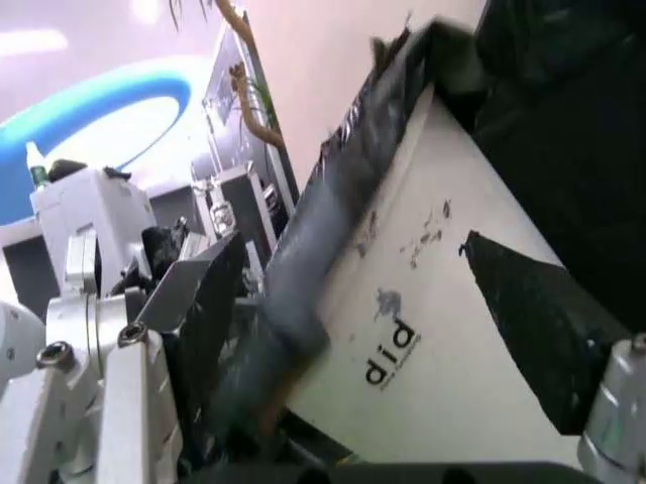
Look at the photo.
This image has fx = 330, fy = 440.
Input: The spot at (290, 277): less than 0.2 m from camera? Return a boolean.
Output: True
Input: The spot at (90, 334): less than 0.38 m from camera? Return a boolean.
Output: True
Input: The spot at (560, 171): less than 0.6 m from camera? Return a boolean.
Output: True
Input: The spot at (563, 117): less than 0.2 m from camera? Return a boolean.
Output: False
